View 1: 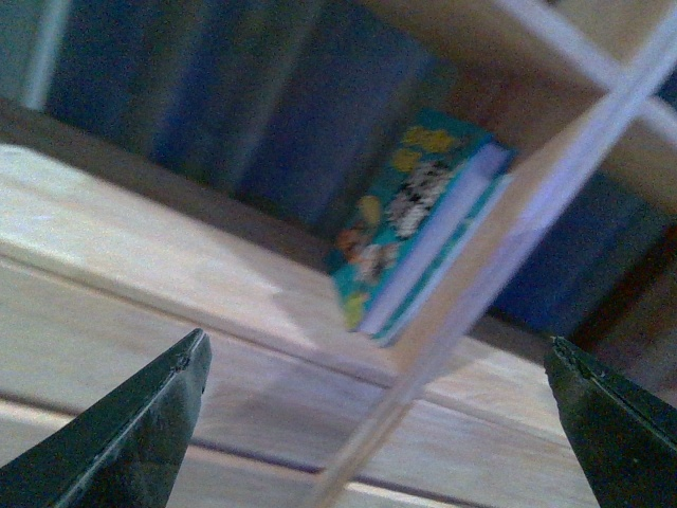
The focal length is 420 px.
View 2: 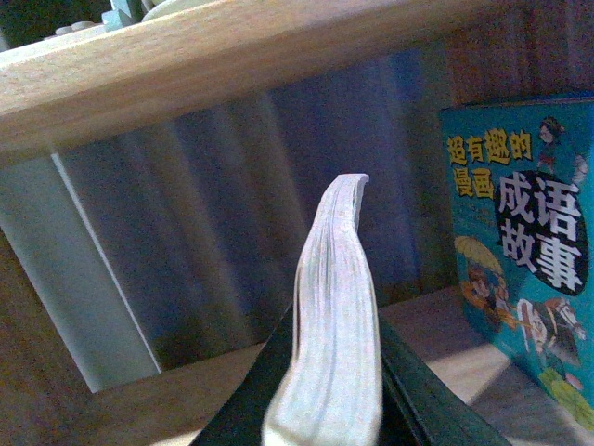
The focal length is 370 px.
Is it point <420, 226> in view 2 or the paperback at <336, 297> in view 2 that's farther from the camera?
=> point <420, 226> in view 2
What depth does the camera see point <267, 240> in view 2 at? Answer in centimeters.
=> 58.7
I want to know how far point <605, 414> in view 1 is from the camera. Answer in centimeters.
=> 8.1
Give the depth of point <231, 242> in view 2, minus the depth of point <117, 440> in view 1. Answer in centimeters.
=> 51.7
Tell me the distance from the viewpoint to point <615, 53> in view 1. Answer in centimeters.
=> 34.1
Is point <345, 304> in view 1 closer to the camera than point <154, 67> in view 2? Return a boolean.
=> False
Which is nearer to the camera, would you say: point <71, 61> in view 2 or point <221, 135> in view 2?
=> point <71, 61> in view 2
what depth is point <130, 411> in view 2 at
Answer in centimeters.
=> 47.6
